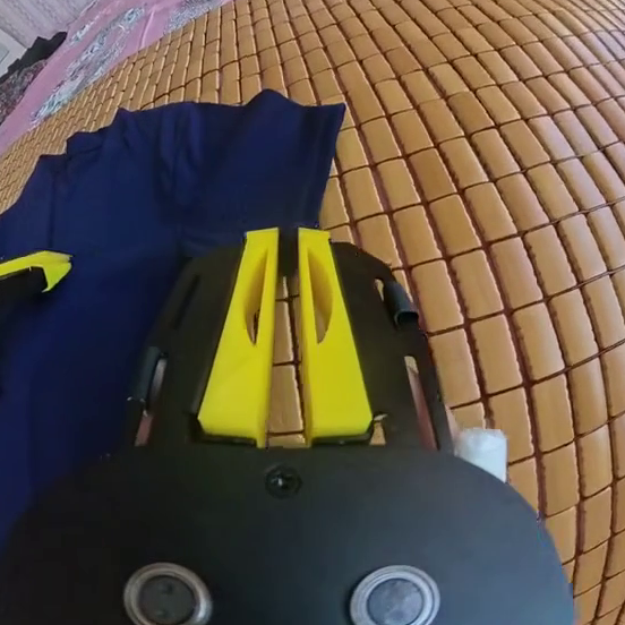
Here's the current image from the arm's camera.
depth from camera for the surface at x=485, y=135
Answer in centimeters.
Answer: The camera is 17.3 cm from the surface at x=485, y=135.
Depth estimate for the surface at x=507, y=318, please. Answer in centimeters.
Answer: Around 15.5 cm.
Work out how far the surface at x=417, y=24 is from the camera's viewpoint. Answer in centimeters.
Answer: 20.6 cm.
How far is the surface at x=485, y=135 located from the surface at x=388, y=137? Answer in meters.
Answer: The distance is about 0.068 m.
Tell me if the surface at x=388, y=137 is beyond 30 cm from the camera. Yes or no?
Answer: no
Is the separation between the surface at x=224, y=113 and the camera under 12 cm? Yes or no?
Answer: no
